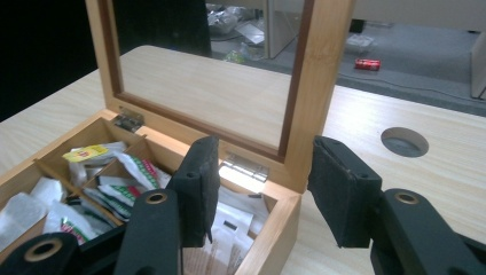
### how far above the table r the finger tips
About 14.2 cm

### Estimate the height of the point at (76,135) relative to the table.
About 7.2 cm

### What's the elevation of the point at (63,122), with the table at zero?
About 0.0 cm

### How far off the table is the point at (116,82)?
About 10.1 cm

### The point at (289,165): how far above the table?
About 9.0 cm

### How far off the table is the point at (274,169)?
About 8.3 cm

